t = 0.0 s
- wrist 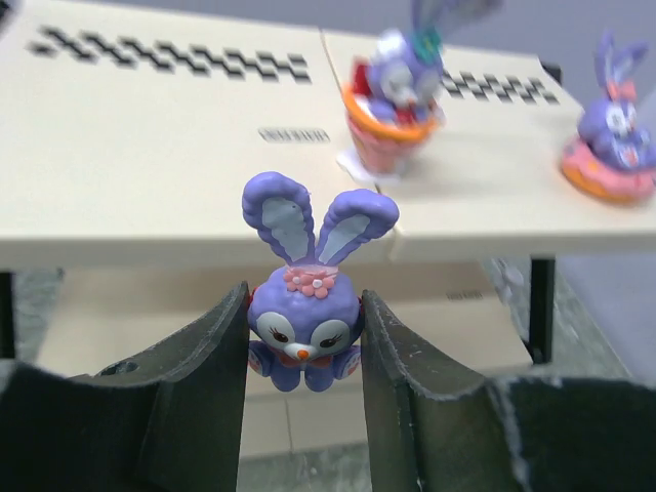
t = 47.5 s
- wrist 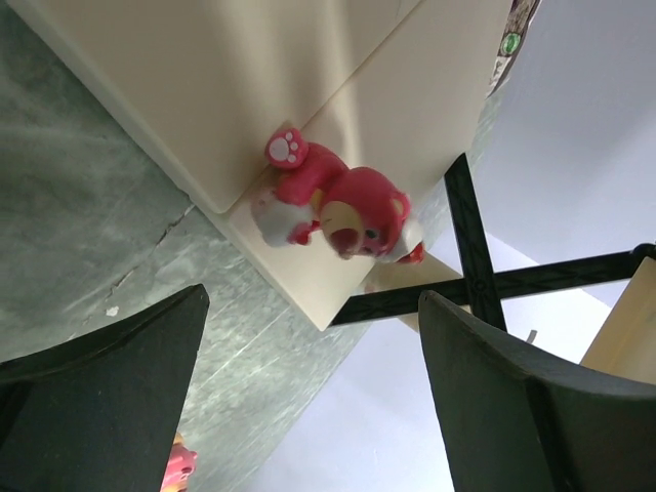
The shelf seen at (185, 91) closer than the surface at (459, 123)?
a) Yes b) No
a
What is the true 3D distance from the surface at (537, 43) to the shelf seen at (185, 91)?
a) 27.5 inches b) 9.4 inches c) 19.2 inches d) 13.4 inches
c
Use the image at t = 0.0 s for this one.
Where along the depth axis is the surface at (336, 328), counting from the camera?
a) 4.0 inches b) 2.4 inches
a
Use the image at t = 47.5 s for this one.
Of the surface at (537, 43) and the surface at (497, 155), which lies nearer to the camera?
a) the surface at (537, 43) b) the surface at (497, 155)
a
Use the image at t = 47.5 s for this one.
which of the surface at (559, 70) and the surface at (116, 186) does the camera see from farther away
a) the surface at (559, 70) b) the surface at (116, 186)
a
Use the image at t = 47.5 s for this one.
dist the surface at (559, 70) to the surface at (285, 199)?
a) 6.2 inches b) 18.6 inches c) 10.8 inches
b
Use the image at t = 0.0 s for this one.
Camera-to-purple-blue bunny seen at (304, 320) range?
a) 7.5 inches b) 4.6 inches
b
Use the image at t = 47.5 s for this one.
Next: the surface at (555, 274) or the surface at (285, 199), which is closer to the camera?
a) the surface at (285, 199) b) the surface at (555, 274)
a
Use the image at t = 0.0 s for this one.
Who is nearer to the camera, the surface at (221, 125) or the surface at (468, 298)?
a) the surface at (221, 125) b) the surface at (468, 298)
a
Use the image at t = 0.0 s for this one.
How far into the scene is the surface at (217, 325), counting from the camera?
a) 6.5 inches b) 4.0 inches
b
